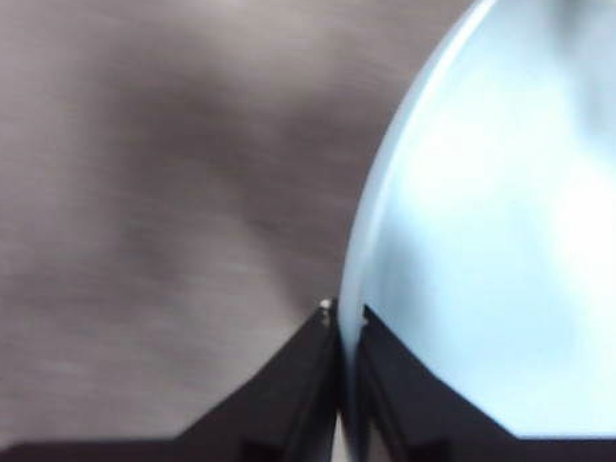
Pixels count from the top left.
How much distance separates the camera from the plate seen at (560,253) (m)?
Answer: 0.168 metres
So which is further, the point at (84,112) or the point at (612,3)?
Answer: the point at (84,112)
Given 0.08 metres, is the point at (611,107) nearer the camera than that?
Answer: no
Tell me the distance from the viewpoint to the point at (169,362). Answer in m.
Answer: 0.246 metres
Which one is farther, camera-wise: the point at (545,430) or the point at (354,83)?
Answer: the point at (354,83)
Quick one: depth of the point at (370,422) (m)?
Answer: 0.099 metres
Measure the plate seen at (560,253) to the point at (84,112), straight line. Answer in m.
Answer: 0.204 metres
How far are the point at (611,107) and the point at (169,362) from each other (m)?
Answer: 0.183 metres
